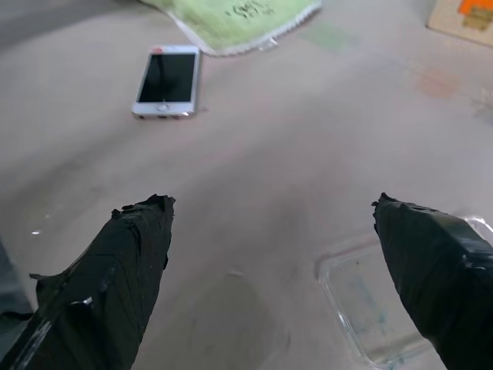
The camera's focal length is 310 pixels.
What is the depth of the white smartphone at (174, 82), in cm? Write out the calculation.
Physical size ~ 5.4 cm
Edge pixels: (142, 80), (197, 84)
Size in the image = sqrt((197 - 142)**2 + (84 - 80)**2) = 55 px
Distance = focal length * physical size / size in the image = 310 * 5.4 / 55 = 30.4 cm
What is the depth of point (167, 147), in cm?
23.9
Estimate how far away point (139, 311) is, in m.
0.072
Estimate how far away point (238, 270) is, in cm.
17.2
